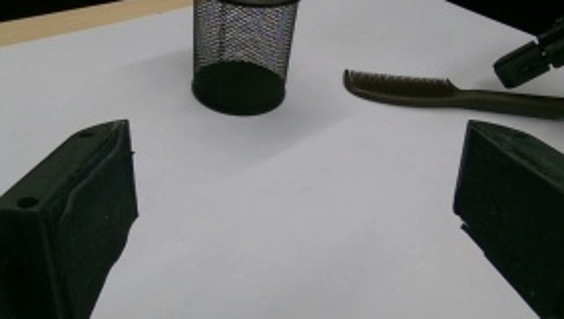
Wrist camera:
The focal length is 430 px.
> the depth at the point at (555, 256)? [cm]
Approximately 8.1 centimetres.
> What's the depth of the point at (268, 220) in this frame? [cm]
Maybe 27.8 centimetres.
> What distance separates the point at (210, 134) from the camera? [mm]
Close to 336 millimetres.
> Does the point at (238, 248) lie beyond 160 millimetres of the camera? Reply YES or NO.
YES.
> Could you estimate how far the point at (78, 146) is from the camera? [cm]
Roughly 8.5 centimetres.
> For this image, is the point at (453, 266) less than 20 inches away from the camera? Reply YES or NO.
YES.
